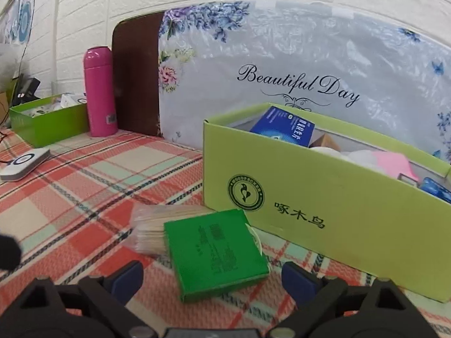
Which side should I shove the light green carton at pixel (340, 222) from, left or right, so it slides out of the frame across the closer side edge?
=> Left
To get the light green carton at pixel (340, 222) out of the picture by the longest sideways route, do I slide it left or right?
=> Left
